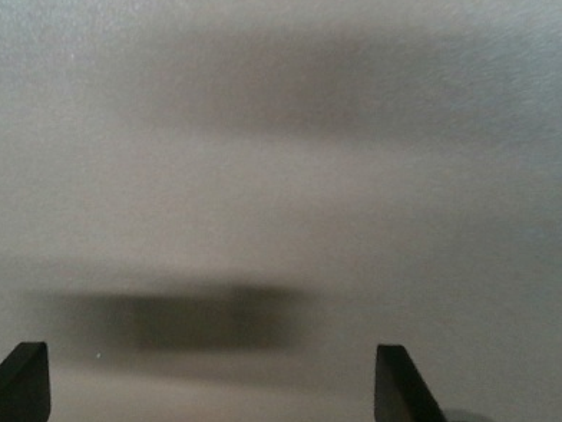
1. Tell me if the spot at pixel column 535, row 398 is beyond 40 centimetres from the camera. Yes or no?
No.
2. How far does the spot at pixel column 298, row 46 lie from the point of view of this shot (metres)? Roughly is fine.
Roughly 0.16 metres.
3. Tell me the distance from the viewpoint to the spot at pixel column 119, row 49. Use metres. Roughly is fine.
Roughly 0.16 metres.
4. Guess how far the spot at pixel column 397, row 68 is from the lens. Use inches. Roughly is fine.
Roughly 6 inches.
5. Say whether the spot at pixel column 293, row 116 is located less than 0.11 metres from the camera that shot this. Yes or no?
No.
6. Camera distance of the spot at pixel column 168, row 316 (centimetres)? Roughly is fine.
Roughly 18 centimetres.
